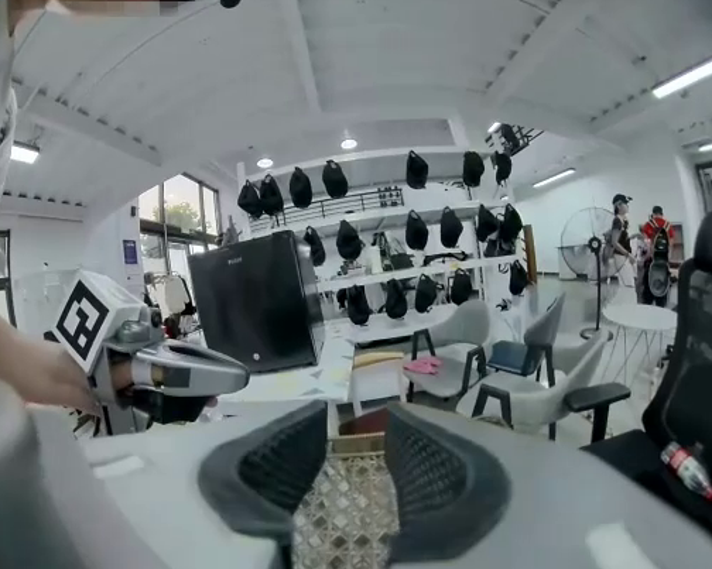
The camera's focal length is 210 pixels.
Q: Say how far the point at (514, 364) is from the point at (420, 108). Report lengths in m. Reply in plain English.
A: Straight-line distance, the point at (514, 364) to the point at (420, 108): 2.52m.
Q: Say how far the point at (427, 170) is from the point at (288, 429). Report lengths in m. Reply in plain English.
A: Straight-line distance, the point at (427, 170) to the point at (288, 429): 1.58m.
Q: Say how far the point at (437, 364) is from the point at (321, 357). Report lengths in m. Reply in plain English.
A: Straight-line distance, the point at (437, 364) to the point at (321, 357): 0.77m.
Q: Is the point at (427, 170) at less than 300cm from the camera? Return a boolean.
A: True
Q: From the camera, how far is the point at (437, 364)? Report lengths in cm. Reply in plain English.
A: Along the camera's viewing axis, the point at (437, 364) is 120cm out.
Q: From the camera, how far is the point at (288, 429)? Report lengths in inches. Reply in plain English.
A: The depth of the point at (288, 429) is 3in.
